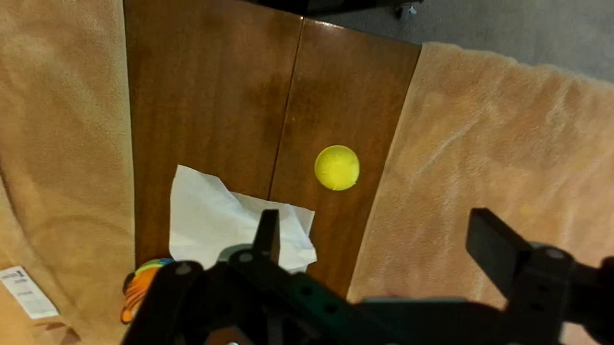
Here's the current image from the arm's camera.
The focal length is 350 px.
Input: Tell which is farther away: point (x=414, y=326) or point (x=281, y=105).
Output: point (x=281, y=105)
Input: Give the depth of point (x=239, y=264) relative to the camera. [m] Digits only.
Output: 0.111
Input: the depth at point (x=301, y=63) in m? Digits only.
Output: 0.436
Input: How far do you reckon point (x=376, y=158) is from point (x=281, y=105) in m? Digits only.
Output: 0.143
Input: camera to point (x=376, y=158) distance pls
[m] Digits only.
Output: 0.471
